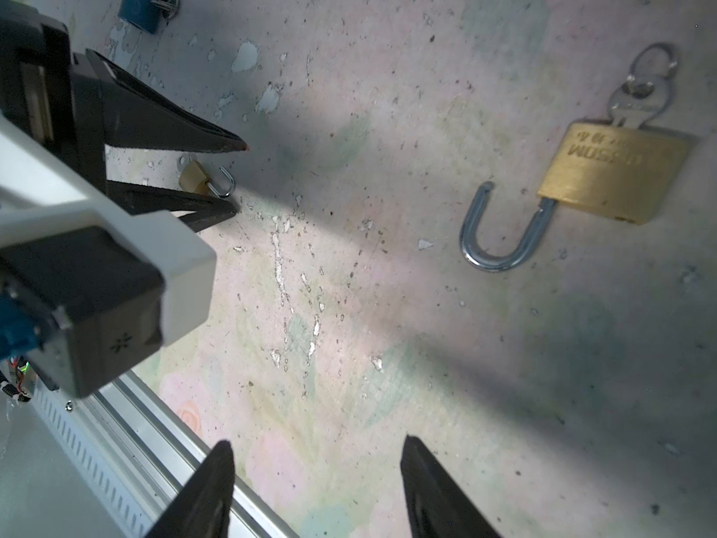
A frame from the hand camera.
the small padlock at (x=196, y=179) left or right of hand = left
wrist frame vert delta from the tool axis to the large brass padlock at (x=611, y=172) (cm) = up 7.1
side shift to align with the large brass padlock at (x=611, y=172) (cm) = right 10.8
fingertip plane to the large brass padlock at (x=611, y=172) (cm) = 5.1
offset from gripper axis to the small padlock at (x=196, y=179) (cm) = left 7.9, then up 5.2
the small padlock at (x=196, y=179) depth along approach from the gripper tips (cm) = 15.7
